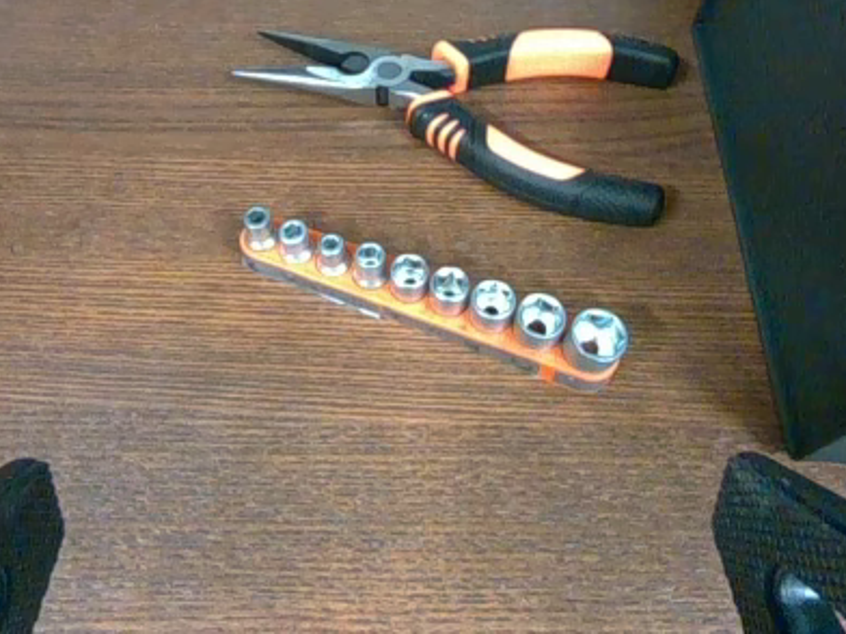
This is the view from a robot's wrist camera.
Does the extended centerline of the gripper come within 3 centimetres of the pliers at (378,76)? yes
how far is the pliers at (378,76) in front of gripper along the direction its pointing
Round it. 19 centimetres
